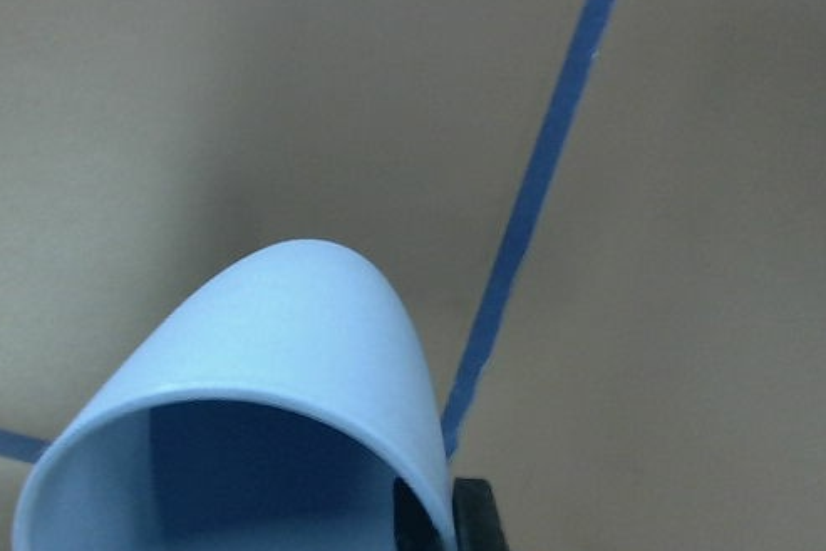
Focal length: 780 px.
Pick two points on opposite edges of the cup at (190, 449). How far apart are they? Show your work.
Physical size ≈ 8.1 cm
Opposite edges: (25, 483), (432, 400)
Apparent size = √((432 − 25)² + (483 − 400)²) = 415 px
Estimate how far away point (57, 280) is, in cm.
26.8
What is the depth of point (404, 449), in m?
0.14
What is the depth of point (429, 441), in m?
0.15
